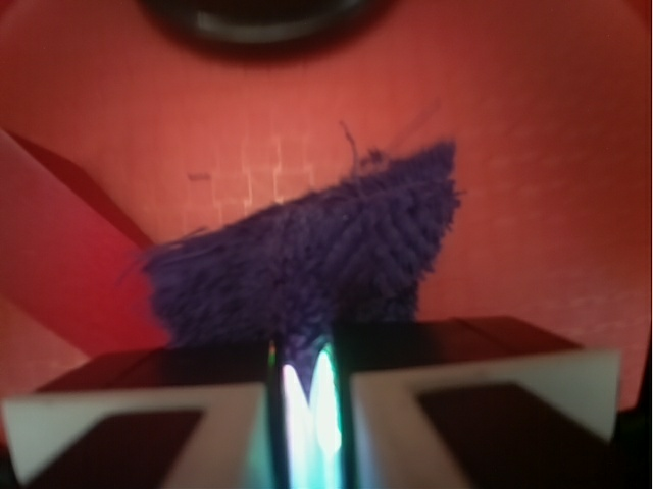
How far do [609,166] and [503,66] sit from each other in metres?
0.042

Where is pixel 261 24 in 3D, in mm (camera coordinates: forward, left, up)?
(83, 12, 57)

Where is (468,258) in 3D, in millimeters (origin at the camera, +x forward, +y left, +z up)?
(89, -42, -2)

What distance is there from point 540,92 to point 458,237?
50 millimetres

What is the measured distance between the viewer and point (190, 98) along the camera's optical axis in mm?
90

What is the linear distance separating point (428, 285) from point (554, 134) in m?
0.057

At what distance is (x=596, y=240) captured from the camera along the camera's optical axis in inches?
3.50

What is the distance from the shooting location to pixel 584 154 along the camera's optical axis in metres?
0.090

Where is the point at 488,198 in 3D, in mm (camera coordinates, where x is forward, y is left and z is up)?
(89, -48, 14)

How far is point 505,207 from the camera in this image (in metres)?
0.089

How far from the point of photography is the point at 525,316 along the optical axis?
0.088m

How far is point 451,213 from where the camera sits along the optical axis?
88mm

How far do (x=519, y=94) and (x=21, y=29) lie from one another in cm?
15.2

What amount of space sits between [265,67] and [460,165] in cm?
5.9

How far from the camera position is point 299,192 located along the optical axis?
0.290 ft

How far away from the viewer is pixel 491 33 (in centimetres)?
9.1

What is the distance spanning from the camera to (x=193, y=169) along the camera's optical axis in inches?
3.51
